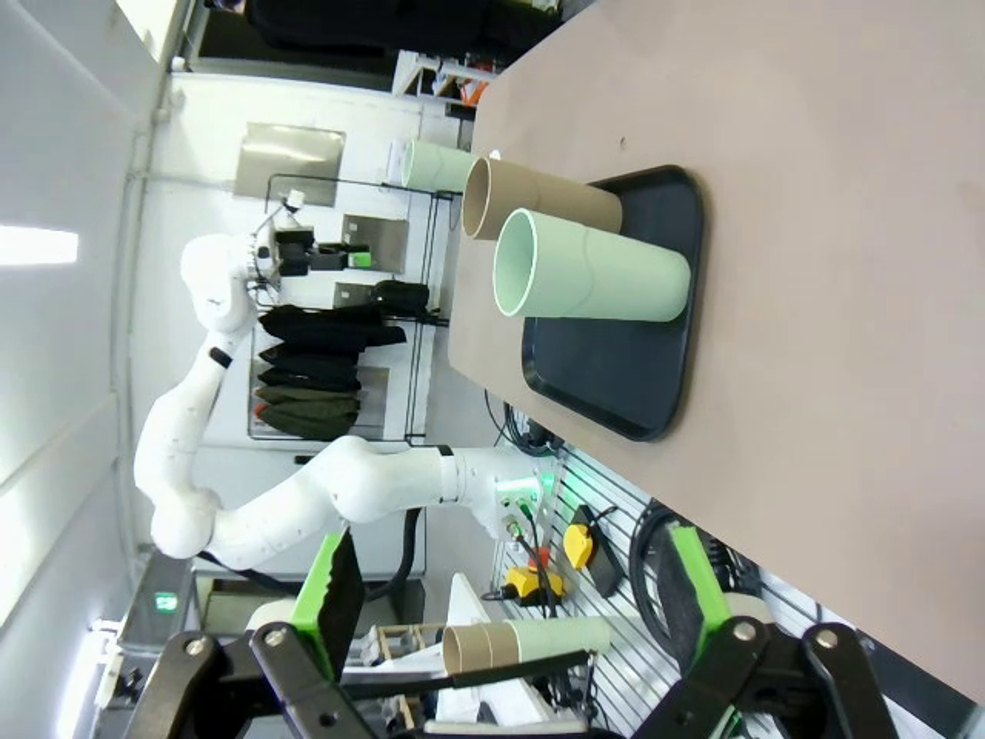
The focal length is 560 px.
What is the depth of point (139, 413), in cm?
367.5
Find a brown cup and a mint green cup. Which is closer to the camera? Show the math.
Brown cup: pixel (500, 188), depth ≈ 50.8 cm
Mint green cup: pixel (559, 268), depth ≈ 41.0 cm
Comparison: 41.0 < 50.8
Answer: mint green cup
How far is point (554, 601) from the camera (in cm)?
92.9
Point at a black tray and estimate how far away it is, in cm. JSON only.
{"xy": [610, 370], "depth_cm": 59.3}
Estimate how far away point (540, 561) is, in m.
0.934
